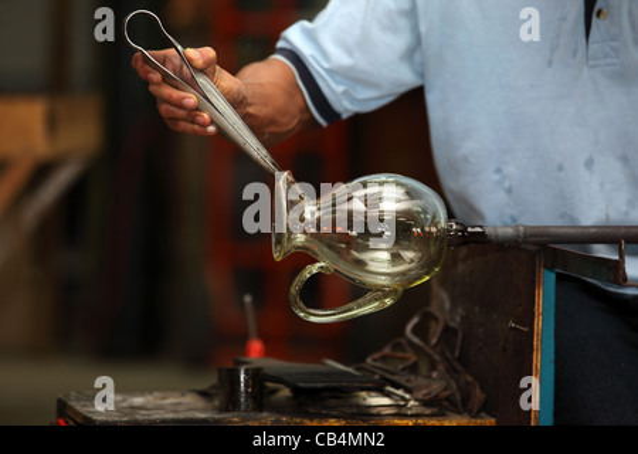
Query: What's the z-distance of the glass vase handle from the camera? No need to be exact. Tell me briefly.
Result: 1.6 meters.
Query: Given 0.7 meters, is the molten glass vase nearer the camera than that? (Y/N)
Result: N
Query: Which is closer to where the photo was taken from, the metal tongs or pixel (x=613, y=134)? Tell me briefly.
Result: Looks like the metal tongs.
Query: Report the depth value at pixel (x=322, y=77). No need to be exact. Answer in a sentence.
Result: I'd estimate 2.0 meters.
